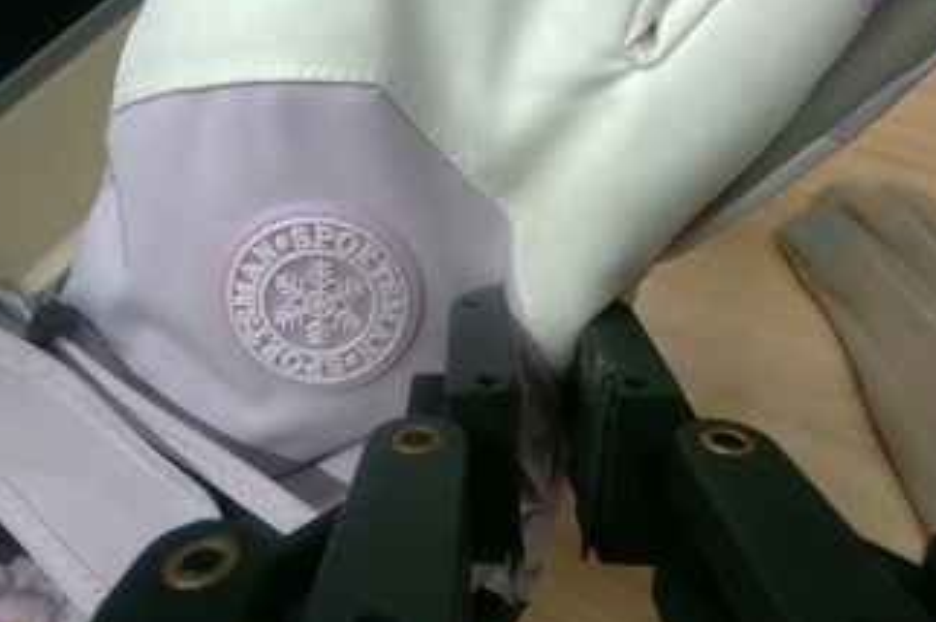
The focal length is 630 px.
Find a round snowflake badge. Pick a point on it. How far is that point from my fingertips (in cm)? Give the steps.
Where the fingertips would meet: at (522, 350), depth ≈ 11.2 cm
Round snowflake badge: at (321, 297), depth ≈ 9.5 cm
Forward = object depth − fingertip depth = 9.5 − 11.2 = -1.7 cm
Right of the fingertips ≈ -3.2 cm
Down from the fingertips ≈ -0.9 cm
Straight-line distance = √(forward² + right² + down²) = √((-1.7)² + (-3.2)² + (-0.9)²) = 3.7 cm
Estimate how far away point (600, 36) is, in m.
0.08
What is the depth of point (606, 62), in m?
0.08
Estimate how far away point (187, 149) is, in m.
0.09
